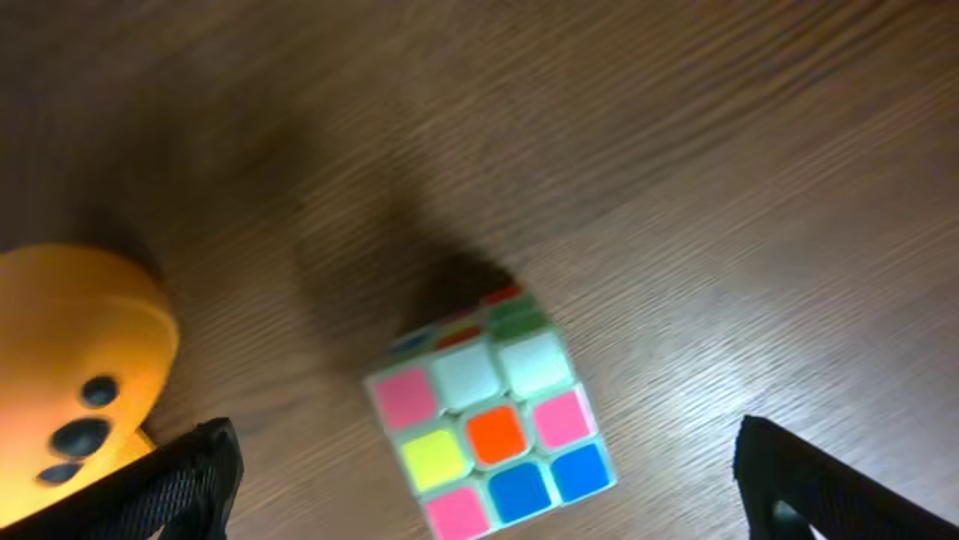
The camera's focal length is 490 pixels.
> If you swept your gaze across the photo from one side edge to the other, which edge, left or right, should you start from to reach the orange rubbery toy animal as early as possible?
Left.
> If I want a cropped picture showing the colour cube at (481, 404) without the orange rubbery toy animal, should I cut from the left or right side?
Left.
